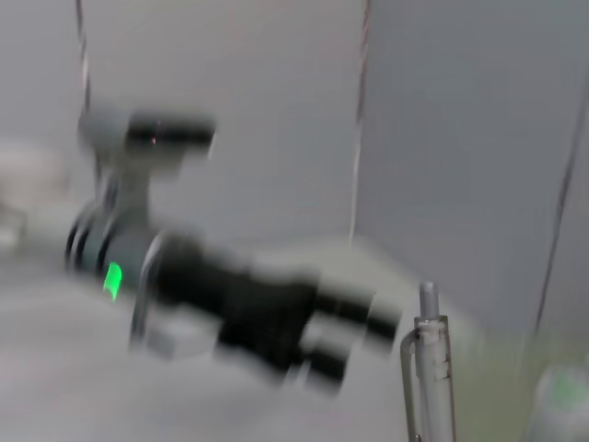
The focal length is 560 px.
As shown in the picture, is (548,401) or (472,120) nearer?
(548,401)

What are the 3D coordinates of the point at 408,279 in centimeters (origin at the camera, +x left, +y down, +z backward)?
(-14.9, 8.0, -77.5)

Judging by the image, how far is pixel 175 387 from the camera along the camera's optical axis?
55.8 cm

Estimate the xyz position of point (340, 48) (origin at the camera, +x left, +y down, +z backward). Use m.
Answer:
(-0.058, -0.259, -0.835)

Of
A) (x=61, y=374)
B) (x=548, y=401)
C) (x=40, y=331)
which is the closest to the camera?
(x=548, y=401)

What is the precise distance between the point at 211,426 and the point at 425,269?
395 mm

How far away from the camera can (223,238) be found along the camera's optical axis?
0.871 m

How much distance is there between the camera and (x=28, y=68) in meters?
0.689

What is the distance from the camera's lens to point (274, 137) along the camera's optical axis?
33.30 inches

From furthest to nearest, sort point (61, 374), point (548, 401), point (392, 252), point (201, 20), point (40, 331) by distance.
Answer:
1. point (392, 252)
2. point (201, 20)
3. point (40, 331)
4. point (61, 374)
5. point (548, 401)

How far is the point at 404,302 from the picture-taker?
0.717m

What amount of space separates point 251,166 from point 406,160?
0.760 feet

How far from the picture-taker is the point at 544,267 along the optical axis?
59.4cm

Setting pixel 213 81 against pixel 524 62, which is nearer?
pixel 524 62

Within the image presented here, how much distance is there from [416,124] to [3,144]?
1.750ft

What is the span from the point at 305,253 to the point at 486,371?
356 mm

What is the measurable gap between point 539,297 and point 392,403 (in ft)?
0.669

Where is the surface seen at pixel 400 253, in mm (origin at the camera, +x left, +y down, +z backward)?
(-150, 47, -835)

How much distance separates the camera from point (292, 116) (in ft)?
2.770

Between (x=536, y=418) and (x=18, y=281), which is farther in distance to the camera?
(x=18, y=281)

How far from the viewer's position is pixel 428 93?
72.5 centimetres

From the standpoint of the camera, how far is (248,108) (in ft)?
2.668

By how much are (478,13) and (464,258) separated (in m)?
0.290
